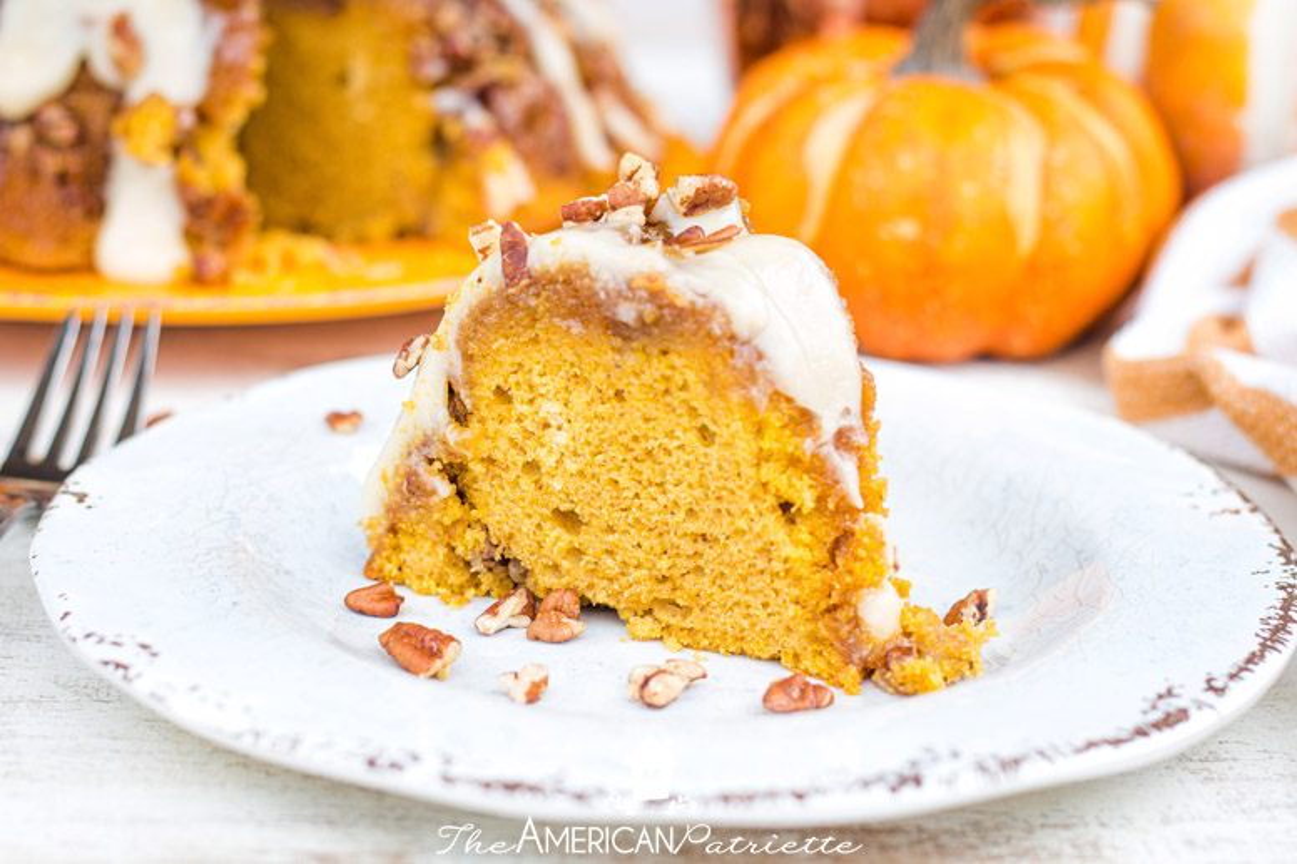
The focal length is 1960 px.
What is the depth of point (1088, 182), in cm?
49.8
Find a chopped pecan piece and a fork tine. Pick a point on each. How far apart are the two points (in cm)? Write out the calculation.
Chopped pecan piece: pixel (420, 649), depth ~ 32.3 cm
Fork tine: pixel (77, 385), depth ~ 42.0 cm
Difference across the image ~ 9.6 cm
Depth difference = 42.0 - 32.3 = 9.7 cm
Total distance = sqrt(difference across the image**2 + depth difference**2) = sqrt(9.6**2 + 9.7**2) = 13.6 cm
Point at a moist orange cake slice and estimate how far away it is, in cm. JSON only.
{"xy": [659, 442], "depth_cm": 34.1}
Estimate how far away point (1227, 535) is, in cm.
34.4
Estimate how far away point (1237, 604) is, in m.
0.318
